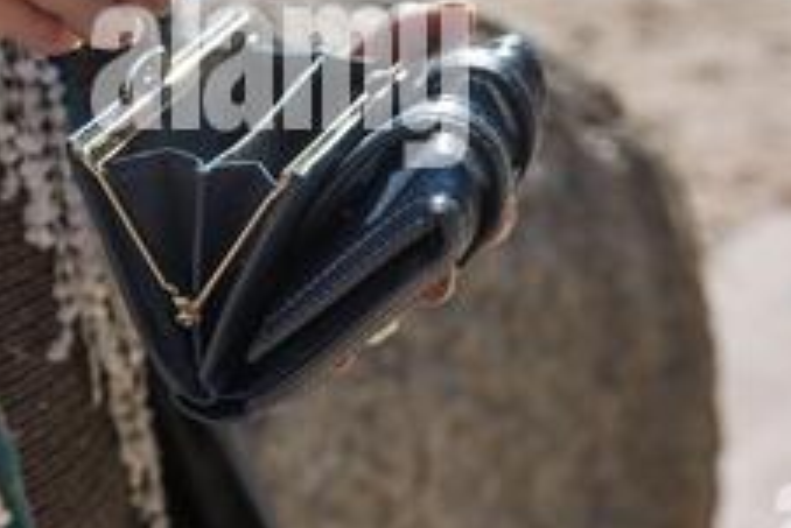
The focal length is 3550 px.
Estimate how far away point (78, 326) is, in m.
1.222
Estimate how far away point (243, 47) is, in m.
1.040
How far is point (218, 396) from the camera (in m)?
0.980
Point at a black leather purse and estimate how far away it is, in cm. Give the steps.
Location: (295, 197)
Edges: (117, 277), (540, 92)
Apparent size = √((540 - 117)² + (277 - 92)²) = 462 px
Actual size ≈ 12.9 cm
Depth = focal length · actual size / apparent size = 3550 · 12.9 / 462 = 99.1 cm
